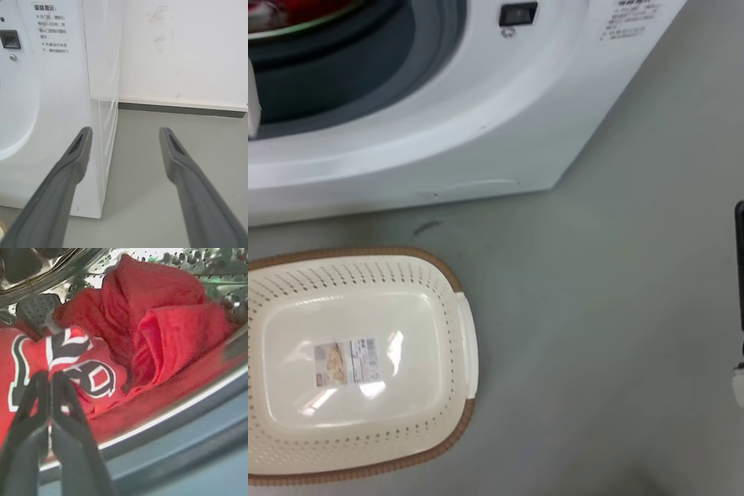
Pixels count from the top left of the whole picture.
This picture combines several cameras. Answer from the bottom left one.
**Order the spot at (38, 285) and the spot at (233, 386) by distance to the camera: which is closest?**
The spot at (233, 386).

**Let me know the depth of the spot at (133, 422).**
19.6 cm.

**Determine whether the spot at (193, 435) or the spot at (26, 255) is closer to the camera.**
The spot at (193, 435).

